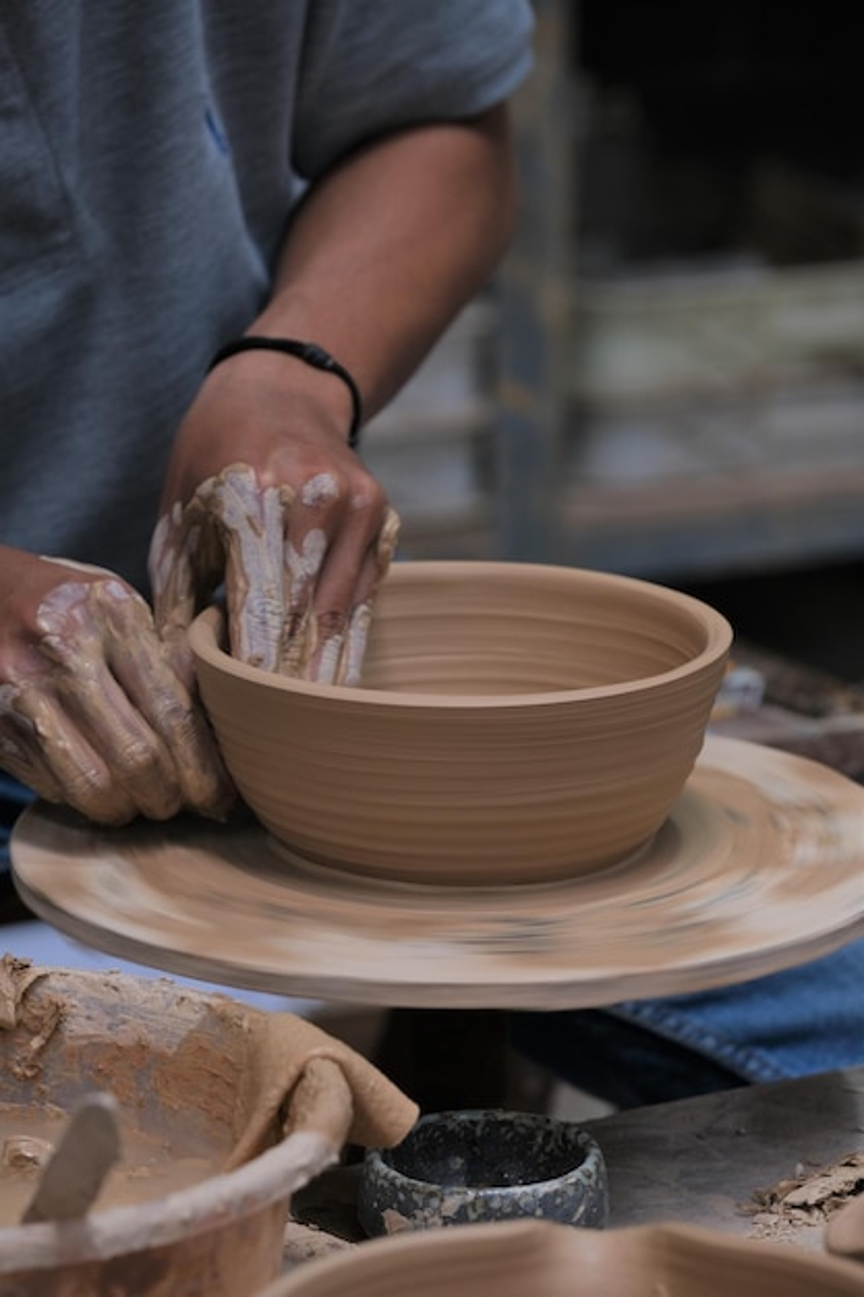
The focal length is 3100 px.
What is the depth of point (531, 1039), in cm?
164.9
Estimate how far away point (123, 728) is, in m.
1.344
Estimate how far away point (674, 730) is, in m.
1.318
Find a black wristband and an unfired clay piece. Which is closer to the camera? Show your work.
Black wristband: pixel (309, 359), depth ≈ 155.9 cm
Unfired clay piece: pixel (481, 724), depth ≈ 127.1 cm
Comparison: 127.1 < 155.9
Answer: unfired clay piece
